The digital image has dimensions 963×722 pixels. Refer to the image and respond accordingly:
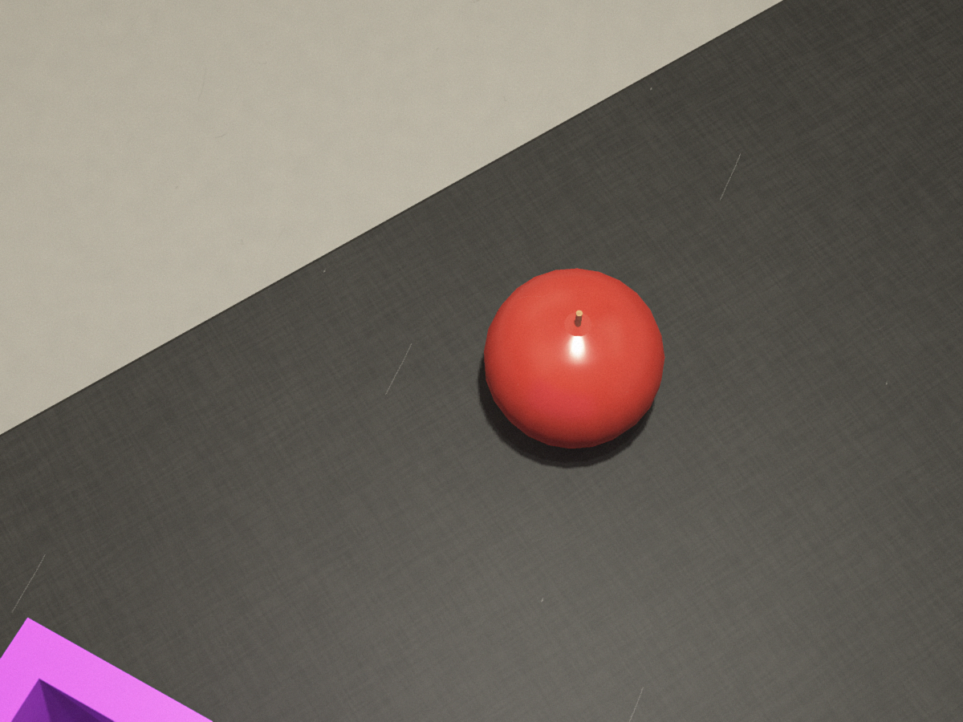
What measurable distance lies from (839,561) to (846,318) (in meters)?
0.11

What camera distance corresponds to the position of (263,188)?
144.5cm

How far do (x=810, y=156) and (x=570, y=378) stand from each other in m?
0.19

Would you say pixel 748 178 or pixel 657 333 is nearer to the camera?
pixel 657 333

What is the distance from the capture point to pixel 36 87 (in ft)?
4.89

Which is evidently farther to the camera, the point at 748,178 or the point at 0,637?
the point at 748,178

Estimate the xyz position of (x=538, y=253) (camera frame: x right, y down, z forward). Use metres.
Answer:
(0.025, -0.048, 0.672)

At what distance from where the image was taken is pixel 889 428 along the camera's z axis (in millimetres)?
638

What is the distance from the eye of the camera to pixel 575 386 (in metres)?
0.58

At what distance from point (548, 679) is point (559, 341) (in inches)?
5.31

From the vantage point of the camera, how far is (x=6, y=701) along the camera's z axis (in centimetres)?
42.8

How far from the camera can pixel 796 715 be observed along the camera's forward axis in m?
0.59

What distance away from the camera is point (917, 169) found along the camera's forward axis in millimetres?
687

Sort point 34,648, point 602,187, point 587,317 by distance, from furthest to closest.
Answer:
point 602,187 → point 587,317 → point 34,648

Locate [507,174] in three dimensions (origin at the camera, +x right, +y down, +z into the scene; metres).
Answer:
(0.012, -0.085, 0.688)

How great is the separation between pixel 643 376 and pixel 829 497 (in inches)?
4.02

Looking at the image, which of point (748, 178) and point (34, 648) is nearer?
point (34, 648)

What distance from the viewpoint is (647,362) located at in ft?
1.94

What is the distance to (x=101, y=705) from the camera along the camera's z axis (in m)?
0.43

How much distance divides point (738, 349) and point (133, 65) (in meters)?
1.00

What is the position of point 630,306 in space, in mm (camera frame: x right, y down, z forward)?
(59, -22, 594)

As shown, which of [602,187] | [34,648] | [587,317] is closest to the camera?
[34,648]

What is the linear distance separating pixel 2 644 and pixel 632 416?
268 millimetres
